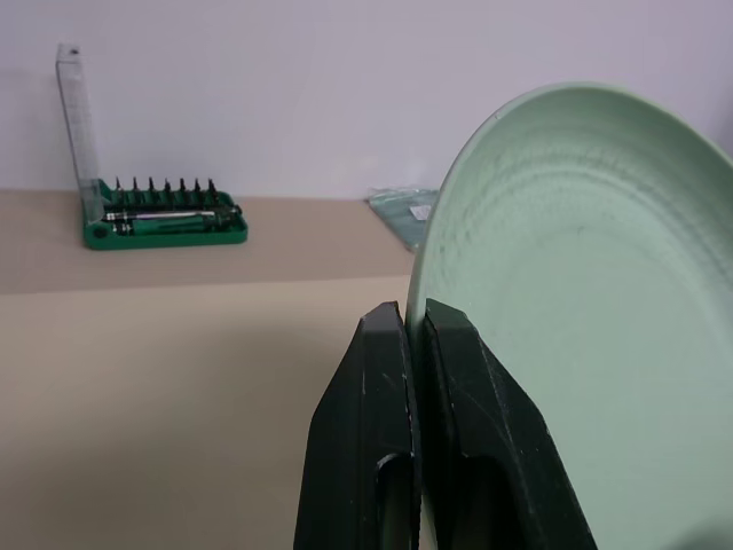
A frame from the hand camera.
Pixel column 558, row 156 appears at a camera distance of 0.150 m.
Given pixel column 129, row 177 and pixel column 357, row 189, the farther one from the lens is pixel column 357, row 189.
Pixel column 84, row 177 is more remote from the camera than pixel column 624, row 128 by 0.261 m.
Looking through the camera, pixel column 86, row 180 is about 0.425 m away.
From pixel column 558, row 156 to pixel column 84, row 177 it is 0.429 m.
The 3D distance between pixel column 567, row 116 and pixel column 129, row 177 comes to 0.481 m.
